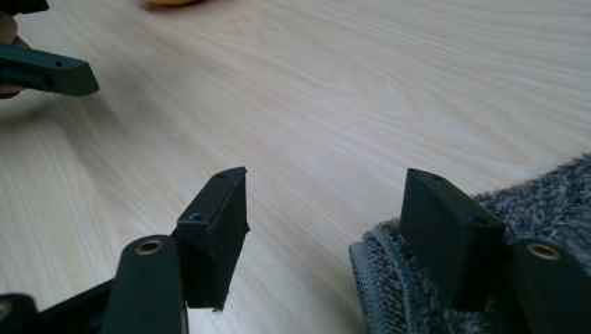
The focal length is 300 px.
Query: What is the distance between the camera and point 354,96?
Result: Around 20.0 cm
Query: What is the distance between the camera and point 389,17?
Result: Around 24.2 cm
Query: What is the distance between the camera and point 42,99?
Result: Around 27.5 cm
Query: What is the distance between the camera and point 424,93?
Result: Around 18.9 cm
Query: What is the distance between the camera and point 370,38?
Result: Around 23.2 cm
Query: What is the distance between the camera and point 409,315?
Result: Around 10.4 cm
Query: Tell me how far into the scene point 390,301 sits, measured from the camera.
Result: Around 10.9 cm
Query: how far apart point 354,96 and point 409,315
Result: Around 13.7 cm
